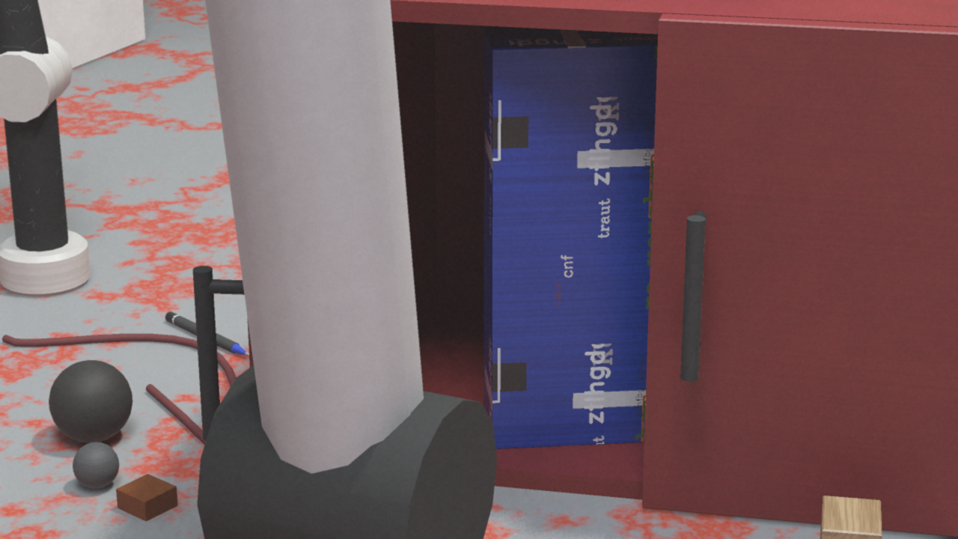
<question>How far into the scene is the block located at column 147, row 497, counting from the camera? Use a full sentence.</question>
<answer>Measured from the camera, the block located at column 147, row 497 is 1.220 m away.</answer>
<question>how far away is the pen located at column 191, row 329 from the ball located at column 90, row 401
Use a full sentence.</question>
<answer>A string stretched from the ball located at column 90, row 401 to the pen located at column 191, row 329 would measure 0.208 m.</answer>
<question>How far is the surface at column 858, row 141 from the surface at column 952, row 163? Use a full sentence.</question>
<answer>The segment joining the surface at column 858, row 141 and the surface at column 952, row 163 has a length of 0.055 m.</answer>
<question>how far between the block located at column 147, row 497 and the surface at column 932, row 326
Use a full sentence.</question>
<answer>The direct distance between the block located at column 147, row 497 and the surface at column 932, row 326 works out to 0.500 m.</answer>
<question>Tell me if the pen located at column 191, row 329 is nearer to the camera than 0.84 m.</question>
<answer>no</answer>
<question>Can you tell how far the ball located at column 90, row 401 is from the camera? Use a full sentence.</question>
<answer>The ball located at column 90, row 401 lies at roughly 1.292 m from the camera.</answer>
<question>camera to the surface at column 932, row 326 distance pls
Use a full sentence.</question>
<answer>Relative to the camera, the surface at column 932, row 326 sits at a depth of 1.149 m.</answer>
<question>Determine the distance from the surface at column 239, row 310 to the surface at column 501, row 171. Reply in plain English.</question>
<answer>Straight-line distance, the surface at column 239, row 310 to the surface at column 501, row 171: 0.401 m.</answer>
